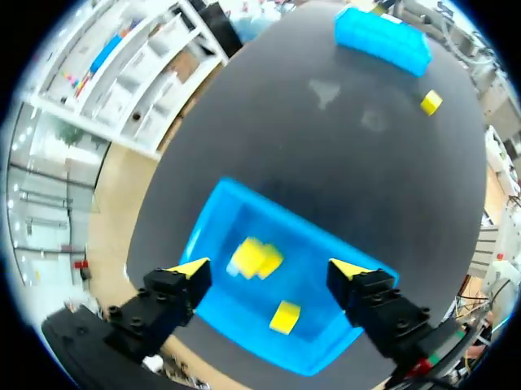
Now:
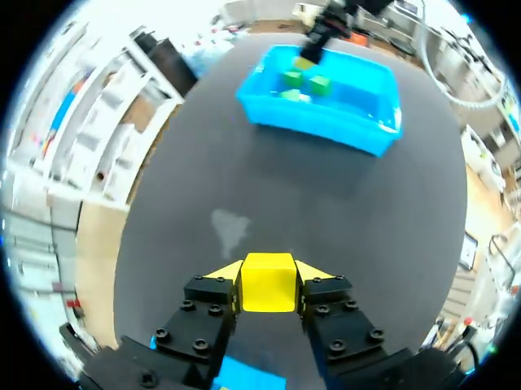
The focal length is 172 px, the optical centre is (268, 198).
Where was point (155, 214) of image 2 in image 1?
[242, 86]
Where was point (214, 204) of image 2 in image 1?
[311, 76]
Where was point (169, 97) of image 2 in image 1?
[214, 53]
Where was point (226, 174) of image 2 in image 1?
[319, 63]
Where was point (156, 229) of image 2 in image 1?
[243, 95]
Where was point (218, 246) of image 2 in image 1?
[316, 100]
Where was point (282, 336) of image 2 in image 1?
[378, 188]
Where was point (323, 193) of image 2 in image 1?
[391, 84]
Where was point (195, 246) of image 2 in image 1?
[292, 101]
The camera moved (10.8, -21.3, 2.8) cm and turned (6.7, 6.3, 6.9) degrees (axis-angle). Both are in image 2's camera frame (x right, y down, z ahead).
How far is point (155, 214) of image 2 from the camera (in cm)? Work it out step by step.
Same point in image 1: (242, 86)
Lens distortion: too large to triangulate
Depth by eye ≈ 27.7 cm
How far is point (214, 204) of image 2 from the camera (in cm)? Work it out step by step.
Same point in image 1: (311, 76)
Lens distortion: too large to triangulate
Depth by eye ≈ 25.8 cm
